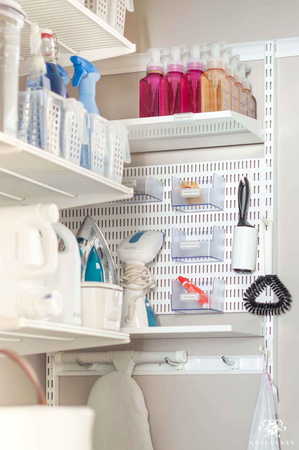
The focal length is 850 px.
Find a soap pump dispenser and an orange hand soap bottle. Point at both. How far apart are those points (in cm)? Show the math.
Soap pump dispenser: at (172, 83), depth ~ 198.5 cm
Orange hand soap bottle: at (215, 83), depth ~ 194.5 cm
Difference across the image ~ 9.7 cm
Depth difference = 198.5 - 194.5 = 4.0 cm
Distance = sqrt(difference across the image**2 + depth difference**2) = sqrt(9.7**2 + 4.0**2) = 10.5 cm
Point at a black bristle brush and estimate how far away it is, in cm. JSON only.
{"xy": [267, 282], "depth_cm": 198.1}
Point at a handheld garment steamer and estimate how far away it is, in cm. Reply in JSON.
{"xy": [138, 277], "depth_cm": 195.8}
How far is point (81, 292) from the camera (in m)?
1.67
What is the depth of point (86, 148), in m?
1.68
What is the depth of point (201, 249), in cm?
199.9
